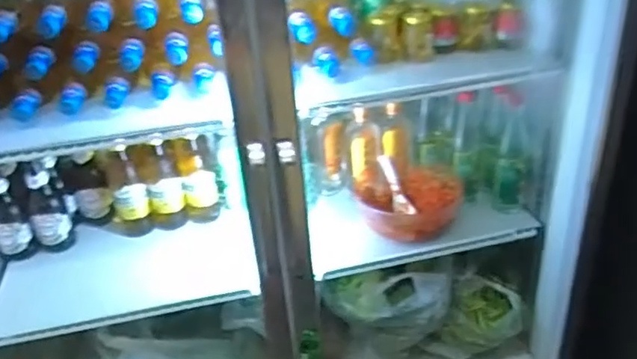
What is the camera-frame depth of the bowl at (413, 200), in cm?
116.4
